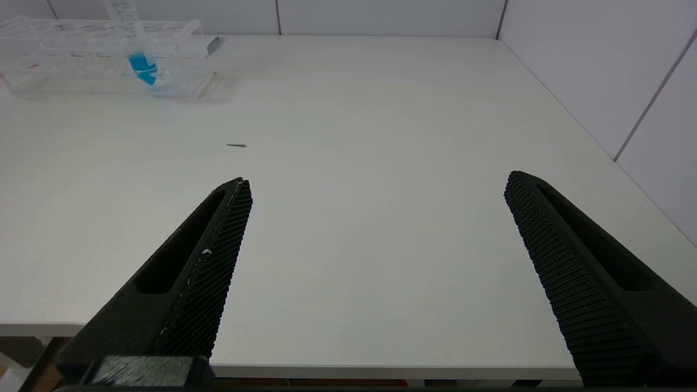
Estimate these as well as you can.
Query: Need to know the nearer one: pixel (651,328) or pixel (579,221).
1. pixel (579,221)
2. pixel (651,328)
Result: 2
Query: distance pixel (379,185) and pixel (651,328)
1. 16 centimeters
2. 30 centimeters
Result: 2
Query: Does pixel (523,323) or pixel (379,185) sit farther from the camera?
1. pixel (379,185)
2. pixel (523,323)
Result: 1
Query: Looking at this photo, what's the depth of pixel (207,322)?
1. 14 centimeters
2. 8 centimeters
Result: 2
